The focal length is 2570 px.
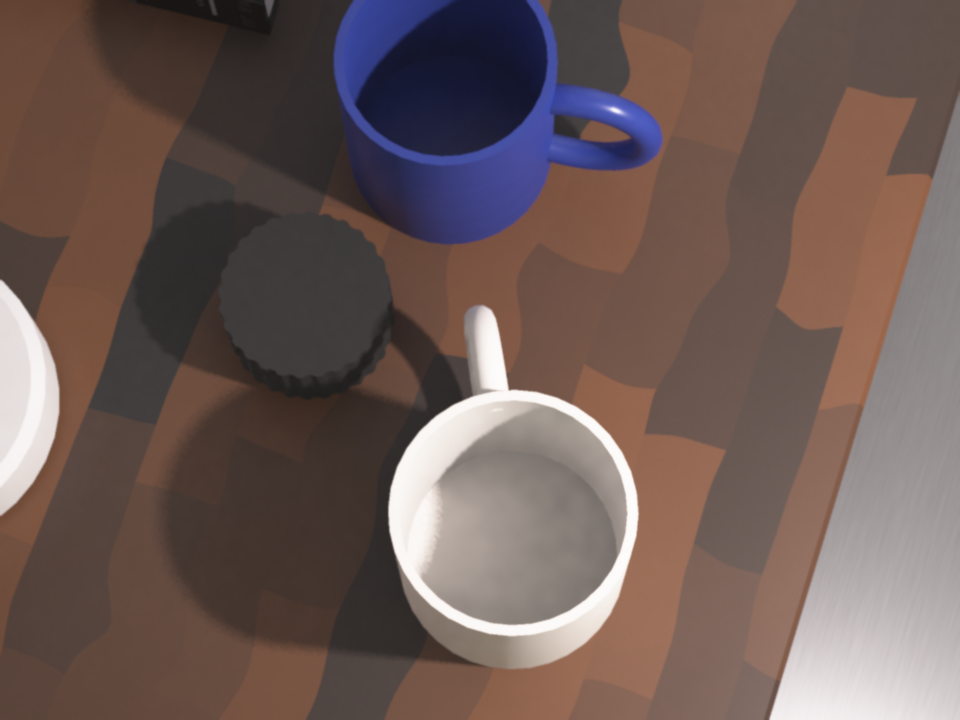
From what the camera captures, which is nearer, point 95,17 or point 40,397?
point 40,397

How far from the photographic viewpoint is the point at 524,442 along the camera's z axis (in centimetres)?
84.9

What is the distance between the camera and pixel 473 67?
898mm

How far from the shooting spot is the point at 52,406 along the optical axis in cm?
85.7

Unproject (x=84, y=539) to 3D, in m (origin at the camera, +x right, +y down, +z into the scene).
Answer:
(-0.133, 0.060, 0.862)

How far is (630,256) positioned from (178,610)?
195 mm

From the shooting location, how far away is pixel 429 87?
2.940 feet

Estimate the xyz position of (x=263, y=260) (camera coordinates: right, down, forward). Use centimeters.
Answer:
(-7.2, -3.3, 85.3)

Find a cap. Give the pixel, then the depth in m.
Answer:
(307, 305), 0.849 m

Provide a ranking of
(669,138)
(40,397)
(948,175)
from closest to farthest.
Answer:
(40,397), (669,138), (948,175)

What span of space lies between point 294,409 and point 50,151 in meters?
0.127

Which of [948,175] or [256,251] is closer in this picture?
[256,251]

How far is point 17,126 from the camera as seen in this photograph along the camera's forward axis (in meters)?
0.898

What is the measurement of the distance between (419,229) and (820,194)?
140 millimetres

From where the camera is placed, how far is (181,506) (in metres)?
0.865

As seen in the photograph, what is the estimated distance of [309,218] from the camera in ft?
2.809

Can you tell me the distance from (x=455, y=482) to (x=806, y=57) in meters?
0.196

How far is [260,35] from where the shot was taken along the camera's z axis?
90.6 centimetres
